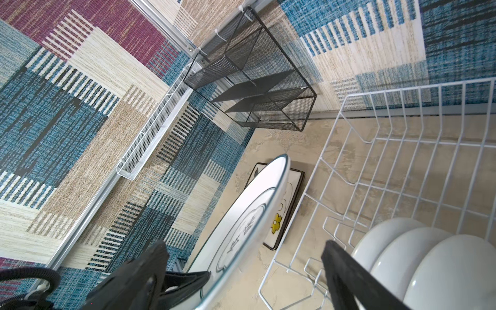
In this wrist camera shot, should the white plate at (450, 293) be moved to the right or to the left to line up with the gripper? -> left
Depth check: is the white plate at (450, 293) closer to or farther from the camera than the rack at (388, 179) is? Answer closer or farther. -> closer
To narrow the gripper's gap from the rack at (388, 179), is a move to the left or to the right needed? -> right
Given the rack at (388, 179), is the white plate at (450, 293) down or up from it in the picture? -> down
